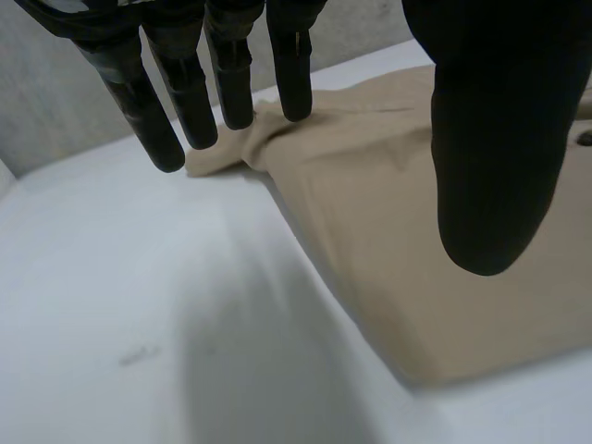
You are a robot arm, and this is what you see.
Could you estimate how far point x=60, y=91 is from the camera? Tell me briefly.
627 millimetres.
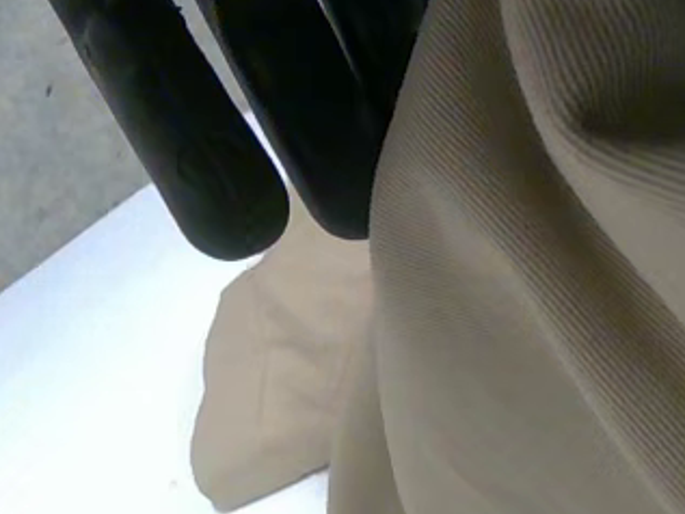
Could you estimate how far point x=286, y=296 is from the camera? Tell me briefly.
403 millimetres.
